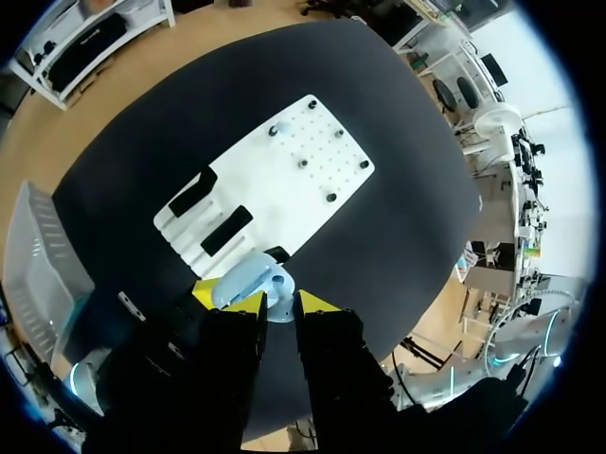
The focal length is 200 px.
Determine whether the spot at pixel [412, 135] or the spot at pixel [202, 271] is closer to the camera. The spot at pixel [202, 271].
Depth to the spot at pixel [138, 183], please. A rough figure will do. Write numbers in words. Two hundred sixteen millimetres.
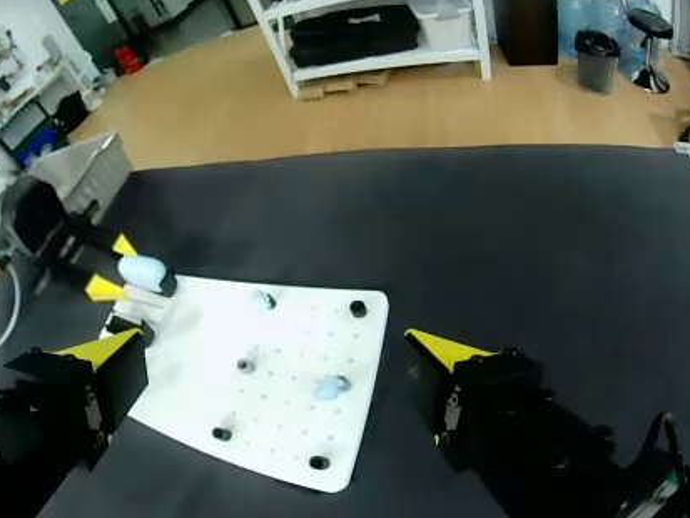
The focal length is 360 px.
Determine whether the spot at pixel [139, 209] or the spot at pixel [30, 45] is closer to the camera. The spot at pixel [139, 209].
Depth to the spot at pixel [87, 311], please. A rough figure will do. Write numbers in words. Three hundred sixty-four millimetres.
